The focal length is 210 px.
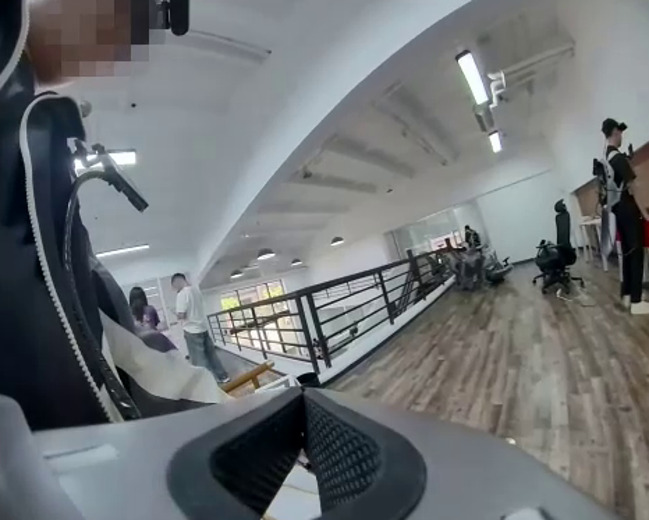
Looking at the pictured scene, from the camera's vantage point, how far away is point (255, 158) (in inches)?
87.45

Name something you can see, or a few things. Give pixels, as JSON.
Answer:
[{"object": "railing", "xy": [319, 307]}]

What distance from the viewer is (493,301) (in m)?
2.791

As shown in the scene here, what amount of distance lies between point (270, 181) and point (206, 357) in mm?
2668

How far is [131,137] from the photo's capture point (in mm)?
2027

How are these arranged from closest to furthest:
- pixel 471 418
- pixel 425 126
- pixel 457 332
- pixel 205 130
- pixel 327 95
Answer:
pixel 471 418 → pixel 327 95 → pixel 457 332 → pixel 205 130 → pixel 425 126

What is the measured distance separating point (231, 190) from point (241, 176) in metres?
0.395

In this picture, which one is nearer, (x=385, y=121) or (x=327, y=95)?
(x=327, y=95)

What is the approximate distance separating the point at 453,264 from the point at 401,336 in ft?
9.094

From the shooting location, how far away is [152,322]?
2.015 m

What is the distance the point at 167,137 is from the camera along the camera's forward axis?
7.787 ft

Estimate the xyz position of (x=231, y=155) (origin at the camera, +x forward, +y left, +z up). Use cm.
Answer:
(268.1, 126.9, 149.8)

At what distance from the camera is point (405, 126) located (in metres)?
3.590

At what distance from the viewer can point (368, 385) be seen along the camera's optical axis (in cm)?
169.7

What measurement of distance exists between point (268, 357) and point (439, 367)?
7.769 ft

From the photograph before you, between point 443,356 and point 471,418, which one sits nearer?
point 471,418

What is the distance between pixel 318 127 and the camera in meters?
1.478

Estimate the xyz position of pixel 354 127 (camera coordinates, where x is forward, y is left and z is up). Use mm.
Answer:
(3584, -570, 2419)
